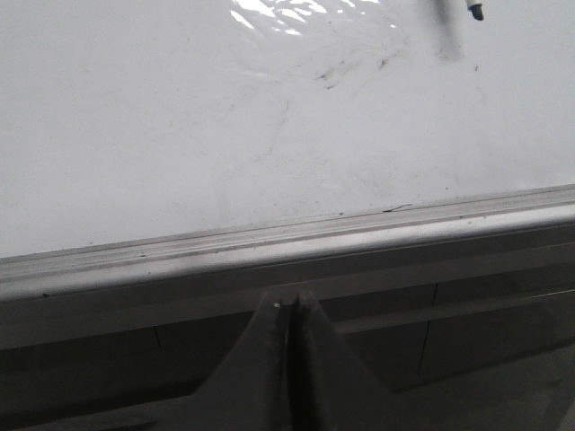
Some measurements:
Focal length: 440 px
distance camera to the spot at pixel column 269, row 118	22.1cm
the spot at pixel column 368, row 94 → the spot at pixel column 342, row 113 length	1.7cm
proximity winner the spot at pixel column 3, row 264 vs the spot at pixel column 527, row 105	The spot at pixel column 3, row 264
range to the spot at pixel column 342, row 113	22.5cm
